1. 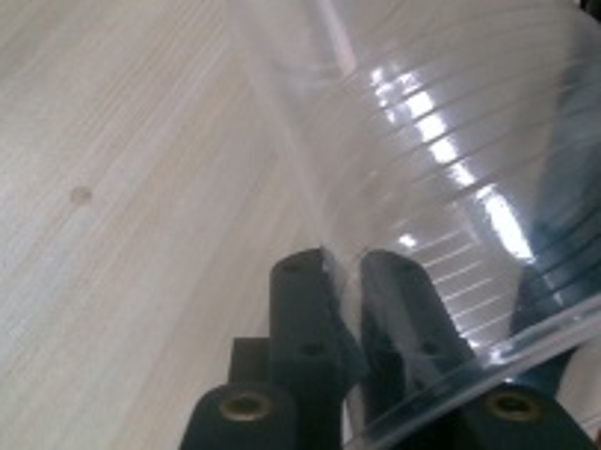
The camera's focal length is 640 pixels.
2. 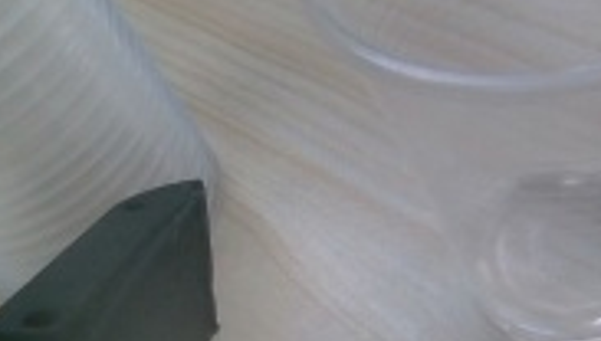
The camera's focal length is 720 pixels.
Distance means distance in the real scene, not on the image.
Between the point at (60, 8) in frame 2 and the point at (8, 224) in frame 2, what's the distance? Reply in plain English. Around 4.9 cm.
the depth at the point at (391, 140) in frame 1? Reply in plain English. Maybe 10.4 cm.
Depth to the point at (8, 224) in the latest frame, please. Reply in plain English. Somewhere near 16.7 cm.
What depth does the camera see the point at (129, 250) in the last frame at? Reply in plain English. Looks like 8.2 cm.
